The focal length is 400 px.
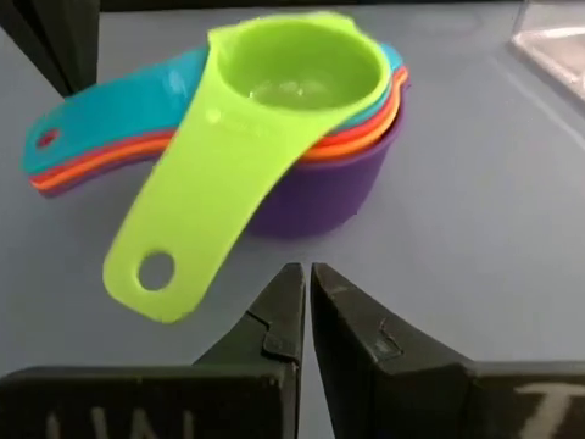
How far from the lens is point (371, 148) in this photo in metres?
0.140

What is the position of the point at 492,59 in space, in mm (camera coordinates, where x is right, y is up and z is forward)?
(140, 112, 281)

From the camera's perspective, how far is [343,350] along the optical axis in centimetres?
7.4

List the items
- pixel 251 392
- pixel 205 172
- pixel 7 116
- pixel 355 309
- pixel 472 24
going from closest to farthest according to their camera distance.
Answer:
pixel 251 392 < pixel 355 309 < pixel 205 172 < pixel 7 116 < pixel 472 24

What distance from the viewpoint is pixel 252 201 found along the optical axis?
118mm

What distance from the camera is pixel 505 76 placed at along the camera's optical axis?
26.9 centimetres

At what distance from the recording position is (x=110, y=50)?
10.01 inches

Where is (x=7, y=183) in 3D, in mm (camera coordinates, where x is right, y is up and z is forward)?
(-137, 17, 184)

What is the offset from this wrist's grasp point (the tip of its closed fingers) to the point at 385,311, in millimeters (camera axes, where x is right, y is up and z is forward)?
(12, 1, -32)

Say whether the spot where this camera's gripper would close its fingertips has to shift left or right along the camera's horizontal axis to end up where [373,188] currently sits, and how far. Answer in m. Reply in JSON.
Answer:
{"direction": "right", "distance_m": 0.034}

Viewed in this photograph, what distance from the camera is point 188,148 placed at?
12.3 centimetres

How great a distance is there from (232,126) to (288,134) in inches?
0.72

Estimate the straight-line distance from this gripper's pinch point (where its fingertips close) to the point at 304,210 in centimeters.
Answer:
5.2

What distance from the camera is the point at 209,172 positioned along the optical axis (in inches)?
4.73

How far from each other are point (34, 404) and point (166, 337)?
0.400 ft

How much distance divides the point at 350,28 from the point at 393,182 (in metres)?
0.078

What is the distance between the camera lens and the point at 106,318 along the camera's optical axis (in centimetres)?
15.1

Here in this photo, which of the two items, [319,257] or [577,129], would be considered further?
[577,129]

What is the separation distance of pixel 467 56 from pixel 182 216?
0.827 feet

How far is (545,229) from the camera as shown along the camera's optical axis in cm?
19.3

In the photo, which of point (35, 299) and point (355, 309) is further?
point (35, 299)

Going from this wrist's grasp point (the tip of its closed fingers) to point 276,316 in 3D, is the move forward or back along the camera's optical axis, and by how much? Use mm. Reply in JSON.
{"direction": "back", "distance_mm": 36}

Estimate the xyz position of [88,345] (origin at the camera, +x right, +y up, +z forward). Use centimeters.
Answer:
(-7.7, -4.7, 14.5)

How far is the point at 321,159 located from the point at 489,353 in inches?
4.01

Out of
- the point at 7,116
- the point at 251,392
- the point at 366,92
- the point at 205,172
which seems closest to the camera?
the point at 251,392

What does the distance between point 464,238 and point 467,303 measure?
33 mm

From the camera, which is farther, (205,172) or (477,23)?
(477,23)
